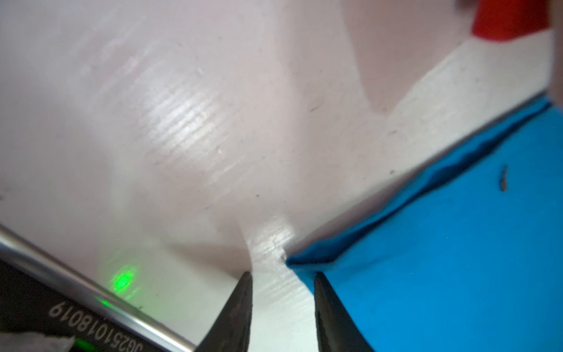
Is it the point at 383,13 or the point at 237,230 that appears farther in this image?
the point at 237,230

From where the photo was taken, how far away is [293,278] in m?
0.102

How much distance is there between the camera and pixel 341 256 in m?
0.098

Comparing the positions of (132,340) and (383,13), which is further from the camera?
(132,340)

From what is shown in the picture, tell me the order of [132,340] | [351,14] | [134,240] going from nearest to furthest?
[351,14]
[134,240]
[132,340]

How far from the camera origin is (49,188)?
70mm

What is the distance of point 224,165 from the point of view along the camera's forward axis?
0.245 ft

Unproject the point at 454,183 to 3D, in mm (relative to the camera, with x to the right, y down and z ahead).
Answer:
(78, 4, 89)

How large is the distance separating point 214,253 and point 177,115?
0.057 metres

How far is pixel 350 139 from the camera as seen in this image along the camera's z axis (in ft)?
0.253

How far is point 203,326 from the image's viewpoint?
10.8 cm

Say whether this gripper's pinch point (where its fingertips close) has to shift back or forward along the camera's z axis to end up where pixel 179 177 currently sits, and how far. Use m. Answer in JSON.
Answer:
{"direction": "back", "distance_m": 0.020}

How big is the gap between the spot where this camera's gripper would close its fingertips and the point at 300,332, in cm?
5.0

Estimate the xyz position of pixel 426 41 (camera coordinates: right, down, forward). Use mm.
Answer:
(49, -42, 66)

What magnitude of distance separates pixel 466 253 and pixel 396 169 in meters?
0.074

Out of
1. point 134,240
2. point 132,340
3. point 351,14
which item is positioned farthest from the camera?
point 132,340

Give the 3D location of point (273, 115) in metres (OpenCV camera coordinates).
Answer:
(-0.003, -0.019, 0.070)

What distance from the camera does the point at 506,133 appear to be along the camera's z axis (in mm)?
84

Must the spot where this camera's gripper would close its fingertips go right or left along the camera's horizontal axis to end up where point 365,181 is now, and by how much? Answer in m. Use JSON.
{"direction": "right", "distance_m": 0.037}

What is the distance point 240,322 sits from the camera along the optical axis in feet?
0.231

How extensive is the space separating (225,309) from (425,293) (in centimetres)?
12.1

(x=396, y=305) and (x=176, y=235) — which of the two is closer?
(x=176, y=235)

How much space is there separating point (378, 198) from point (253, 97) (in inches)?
2.67

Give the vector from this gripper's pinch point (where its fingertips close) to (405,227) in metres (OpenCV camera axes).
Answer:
(0.061, -0.026, 0.003)

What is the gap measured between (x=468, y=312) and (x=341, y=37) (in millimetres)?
183

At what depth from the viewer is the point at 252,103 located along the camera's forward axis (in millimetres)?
68

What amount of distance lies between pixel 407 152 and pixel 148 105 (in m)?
0.098
